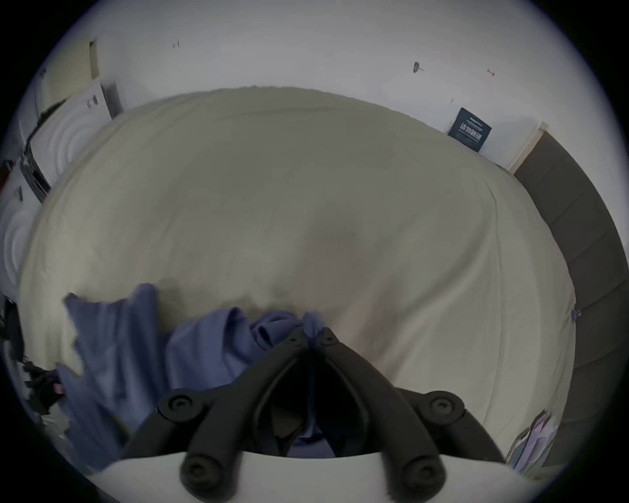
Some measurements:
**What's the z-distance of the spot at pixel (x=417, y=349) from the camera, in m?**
0.129 m

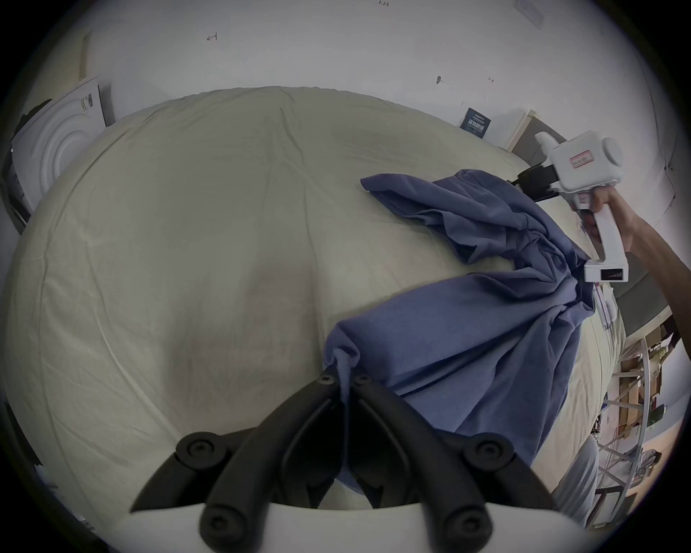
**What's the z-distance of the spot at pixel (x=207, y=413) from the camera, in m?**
0.073 m

